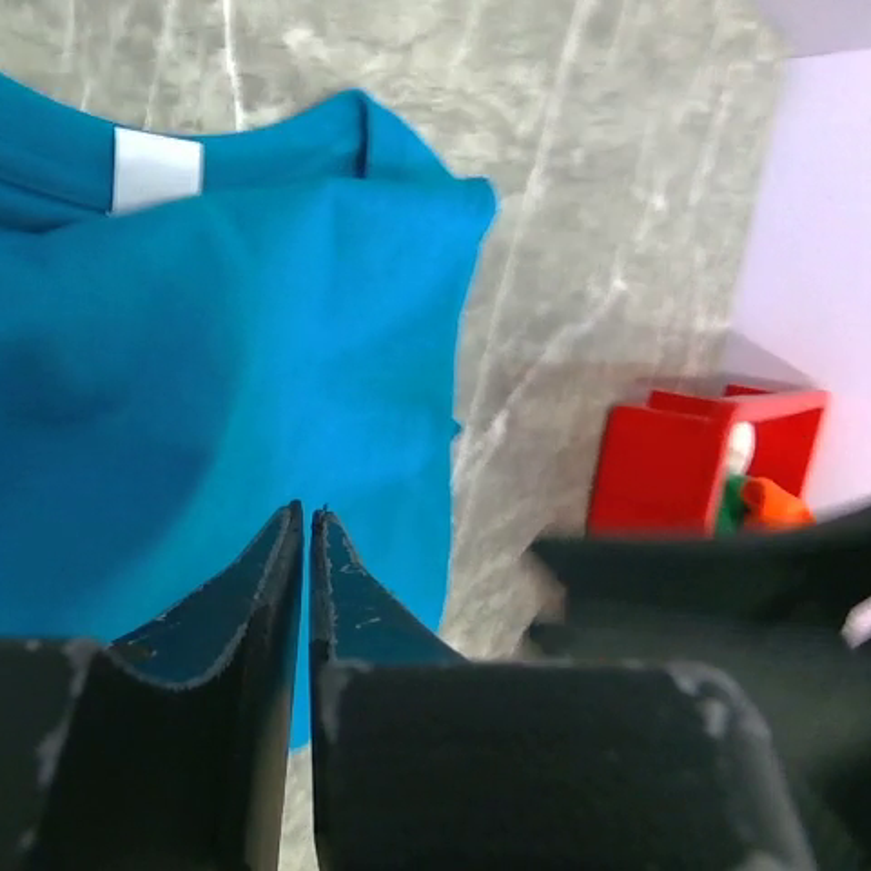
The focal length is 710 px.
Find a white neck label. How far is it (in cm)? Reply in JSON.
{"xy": [158, 167], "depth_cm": 19.2}
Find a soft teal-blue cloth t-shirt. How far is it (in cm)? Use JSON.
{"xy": [40, 407], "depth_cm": 17.3}
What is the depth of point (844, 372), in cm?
59.2
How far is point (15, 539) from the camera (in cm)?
17.3
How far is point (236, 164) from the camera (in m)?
0.210
